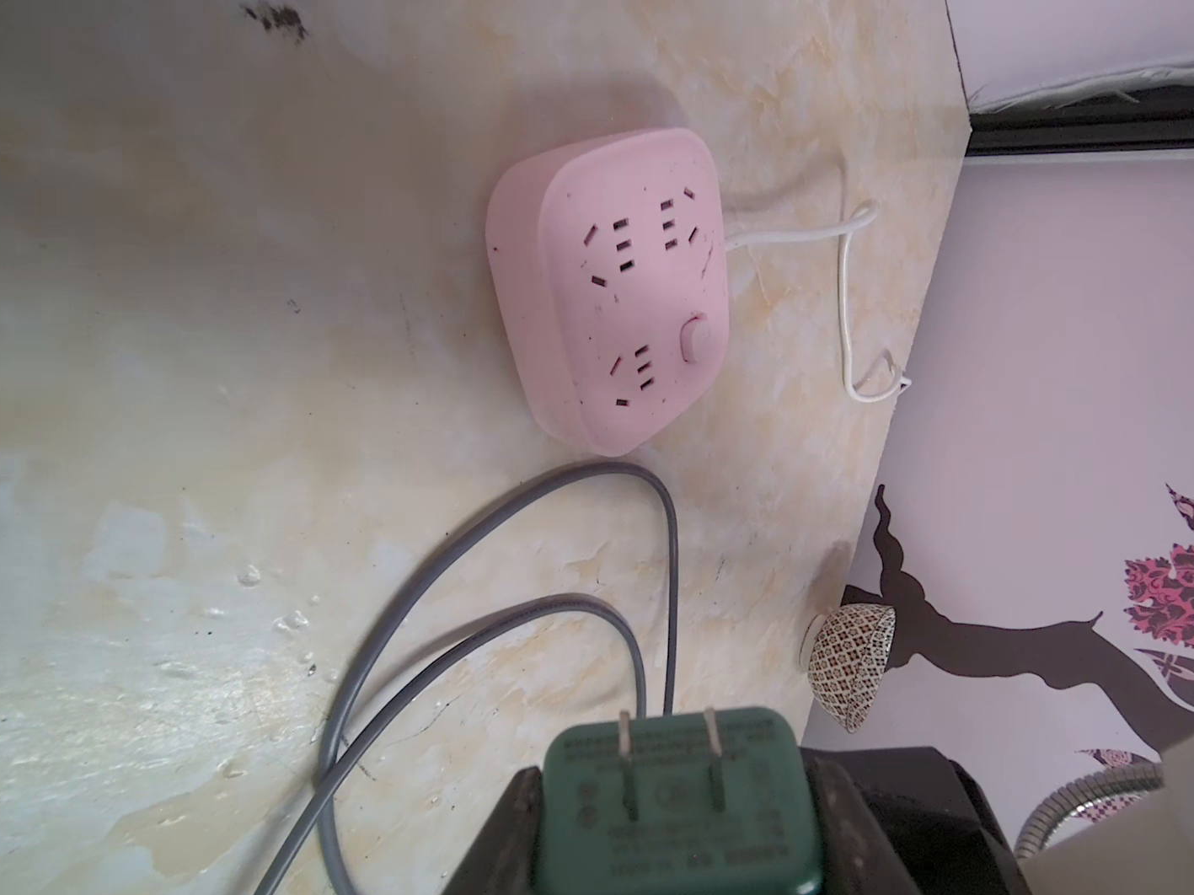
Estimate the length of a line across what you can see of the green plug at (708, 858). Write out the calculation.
True size: about 3.7 cm
Edge pixels: (535, 866), (820, 853)
Apparent size = sqrt((820 - 535)^2 + (866 - 853)^2) = 285 px
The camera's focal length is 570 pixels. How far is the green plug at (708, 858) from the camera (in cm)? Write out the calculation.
Distance = focal length * true size / apparent size = 570 * 3.7 / 285 = 7.4 cm
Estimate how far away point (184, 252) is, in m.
0.124
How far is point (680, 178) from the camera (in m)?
0.202
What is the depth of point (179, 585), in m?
0.139
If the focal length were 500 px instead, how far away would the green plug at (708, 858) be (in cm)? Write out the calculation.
Distance = focal length * true size / apparent size = 500 * 3.7 / 285 = 6.5 cm
